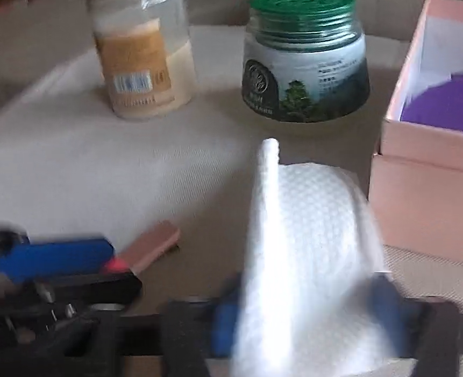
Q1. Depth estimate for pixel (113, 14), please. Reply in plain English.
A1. Relative to the camera, pixel (113, 14) sits at a depth of 9.9 in.

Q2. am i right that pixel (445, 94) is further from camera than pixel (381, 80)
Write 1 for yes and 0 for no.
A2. 0

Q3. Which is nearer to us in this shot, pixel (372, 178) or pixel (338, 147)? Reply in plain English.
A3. When pixel (372, 178) and pixel (338, 147) are compared by distance to the camera, the closer is pixel (372, 178).

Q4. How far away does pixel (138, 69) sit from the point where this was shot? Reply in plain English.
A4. The depth of pixel (138, 69) is 10.8 in.

